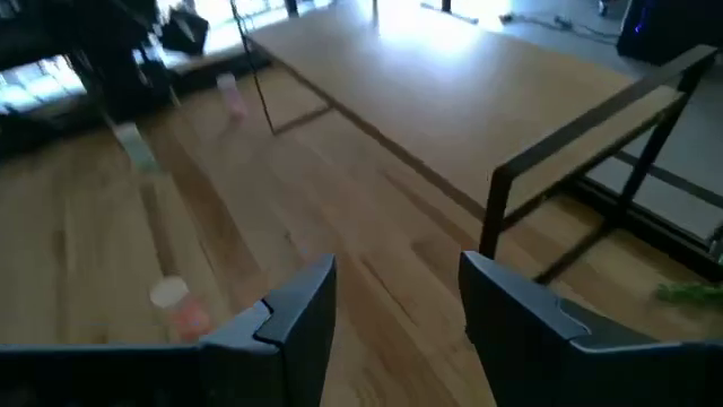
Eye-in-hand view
Could you tell me how far apart the spot at (259, 175) and the spot at (337, 122) really are? ~145 millimeters
Compute the depth of the spot at (219, 292) in camera coordinates. ~350 millimeters
does the spot at (337, 122) sit closer to the lens than the spot at (259, 175) does no
Depth reading at the spot at (73, 147)? ~557 millimeters
The spot at (677, 40) to the spot at (244, 192), how far? ~2753 millimeters
I need to know which of the spot at (244, 192) and the spot at (677, 40) is farther from the camera. the spot at (677, 40)
What distance separates the spot at (617, 50) from the camera? ~2342 millimeters
